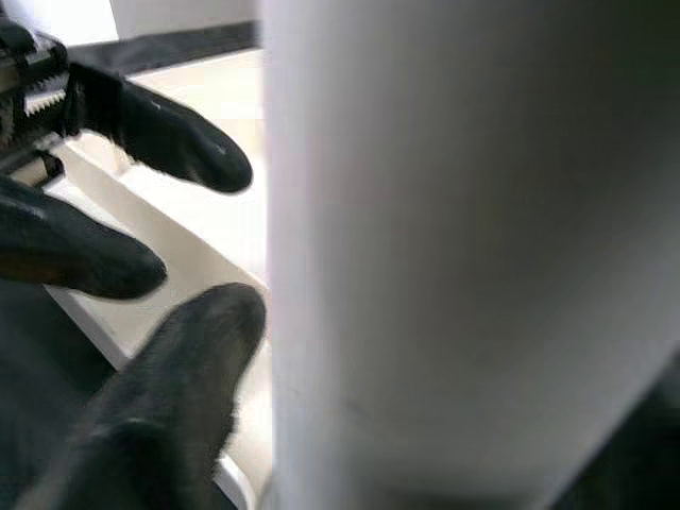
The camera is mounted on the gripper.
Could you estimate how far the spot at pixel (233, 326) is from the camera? roughly 8.0 cm
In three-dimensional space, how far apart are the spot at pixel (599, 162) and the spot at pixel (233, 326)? roughly 6.3 cm
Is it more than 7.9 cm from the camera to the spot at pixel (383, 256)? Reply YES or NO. NO
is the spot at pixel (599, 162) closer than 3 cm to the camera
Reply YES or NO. NO
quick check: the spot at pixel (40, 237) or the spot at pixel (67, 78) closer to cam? the spot at pixel (40, 237)
